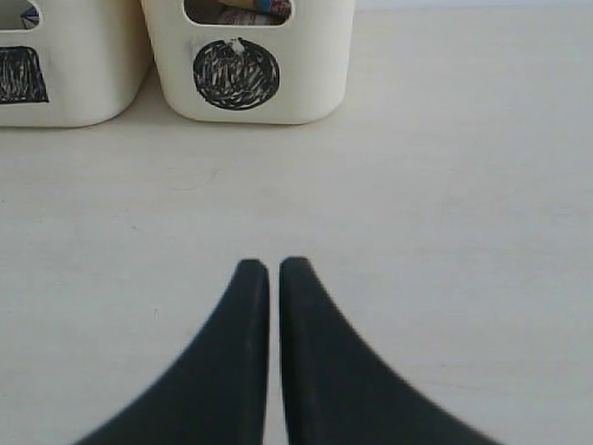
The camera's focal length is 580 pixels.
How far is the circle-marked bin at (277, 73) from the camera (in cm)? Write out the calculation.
Actual size ≈ 15.5 cm
Edges: (143, 4), (354, 4)
Size in the image = 354 - 143 = 211 px
Distance = focal length * actual size / size in the image = 580 * 15.5 / 211 = 42.6 cm
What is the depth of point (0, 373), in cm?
30.3
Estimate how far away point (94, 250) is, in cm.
37.1
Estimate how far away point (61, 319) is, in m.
0.33
